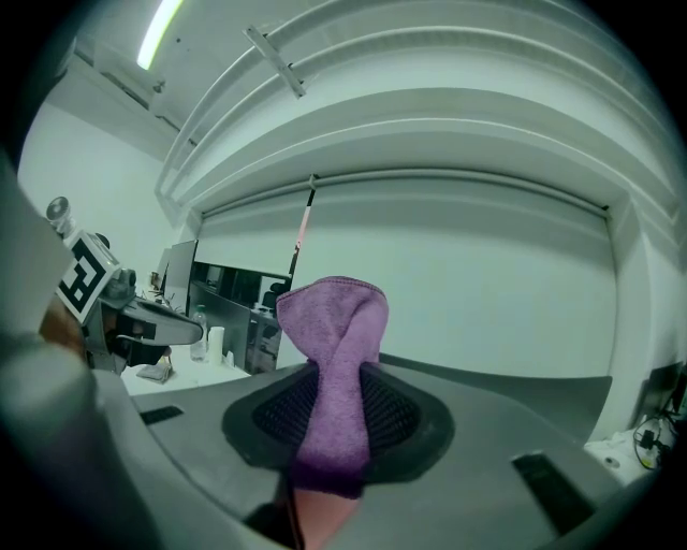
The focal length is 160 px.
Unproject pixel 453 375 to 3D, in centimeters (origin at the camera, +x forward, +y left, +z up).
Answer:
(26.6, -22.6, -19.7)

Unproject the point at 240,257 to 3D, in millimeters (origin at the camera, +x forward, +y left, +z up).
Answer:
(1033, 721, 154)

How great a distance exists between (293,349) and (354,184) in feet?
2.92

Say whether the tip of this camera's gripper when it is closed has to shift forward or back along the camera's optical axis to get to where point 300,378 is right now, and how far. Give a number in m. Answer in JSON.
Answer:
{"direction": "back", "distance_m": 0.027}

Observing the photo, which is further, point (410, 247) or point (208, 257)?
point (208, 257)

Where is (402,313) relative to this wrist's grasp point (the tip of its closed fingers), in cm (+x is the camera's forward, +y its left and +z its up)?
(47.7, -22.8, -7.5)

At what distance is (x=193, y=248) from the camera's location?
19.54 inches

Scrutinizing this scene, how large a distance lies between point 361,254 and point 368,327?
595mm

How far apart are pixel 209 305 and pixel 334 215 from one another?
74.2 centimetres

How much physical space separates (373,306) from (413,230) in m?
0.60

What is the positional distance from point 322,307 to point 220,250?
1502 mm

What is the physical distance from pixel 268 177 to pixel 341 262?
775 millimetres

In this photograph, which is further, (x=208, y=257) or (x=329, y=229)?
(x=208, y=257)

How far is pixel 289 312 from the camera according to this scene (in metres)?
0.12

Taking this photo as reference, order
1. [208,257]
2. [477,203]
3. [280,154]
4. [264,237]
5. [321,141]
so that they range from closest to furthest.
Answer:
[477,203] < [321,141] < [280,154] < [264,237] < [208,257]

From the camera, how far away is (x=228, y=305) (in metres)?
0.56

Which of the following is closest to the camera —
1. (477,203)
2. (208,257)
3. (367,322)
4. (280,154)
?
(367,322)

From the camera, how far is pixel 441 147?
50.2 centimetres

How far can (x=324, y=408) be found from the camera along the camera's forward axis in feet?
0.28

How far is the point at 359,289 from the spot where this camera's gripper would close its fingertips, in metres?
0.05

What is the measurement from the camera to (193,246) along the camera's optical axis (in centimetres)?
49.7

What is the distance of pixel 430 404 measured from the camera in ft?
0.16

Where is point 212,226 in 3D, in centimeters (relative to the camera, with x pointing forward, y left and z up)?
(137.1, 135.7, 54.9)

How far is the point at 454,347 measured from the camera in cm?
48.6

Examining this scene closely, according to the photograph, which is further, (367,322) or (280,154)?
(280,154)

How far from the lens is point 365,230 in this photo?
70.2cm

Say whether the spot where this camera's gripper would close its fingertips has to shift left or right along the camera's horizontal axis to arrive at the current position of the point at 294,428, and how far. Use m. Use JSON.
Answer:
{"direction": "left", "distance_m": 0.021}
